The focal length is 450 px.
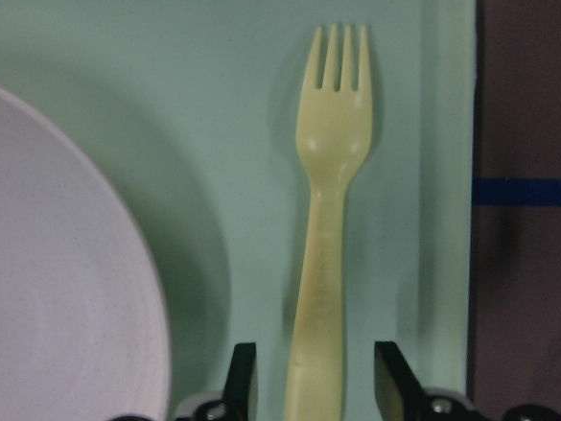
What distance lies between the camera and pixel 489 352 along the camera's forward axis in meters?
0.168

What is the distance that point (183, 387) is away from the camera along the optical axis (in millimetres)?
181

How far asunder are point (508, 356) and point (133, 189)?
0.514ft

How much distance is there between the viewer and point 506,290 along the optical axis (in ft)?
0.541

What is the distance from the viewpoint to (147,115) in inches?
6.66

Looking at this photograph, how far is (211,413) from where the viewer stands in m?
0.111

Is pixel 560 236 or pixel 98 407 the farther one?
pixel 98 407

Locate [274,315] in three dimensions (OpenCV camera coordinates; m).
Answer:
(-0.002, 0.041, 0.174)

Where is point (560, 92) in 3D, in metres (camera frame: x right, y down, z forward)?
(0.098, -0.041, 0.154)

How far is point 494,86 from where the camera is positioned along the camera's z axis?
6.15 inches

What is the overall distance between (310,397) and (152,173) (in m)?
0.105

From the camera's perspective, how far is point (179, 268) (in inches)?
6.90

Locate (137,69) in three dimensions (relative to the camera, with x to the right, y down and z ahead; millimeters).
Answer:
(-54, -53, 168)

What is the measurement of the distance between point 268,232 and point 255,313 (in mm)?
32

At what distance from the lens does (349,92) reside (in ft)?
0.522

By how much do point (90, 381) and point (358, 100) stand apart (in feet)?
0.502

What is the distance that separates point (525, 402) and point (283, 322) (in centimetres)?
9.7

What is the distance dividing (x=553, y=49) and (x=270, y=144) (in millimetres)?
104

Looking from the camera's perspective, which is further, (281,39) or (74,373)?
(74,373)

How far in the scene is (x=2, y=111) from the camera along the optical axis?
158 millimetres
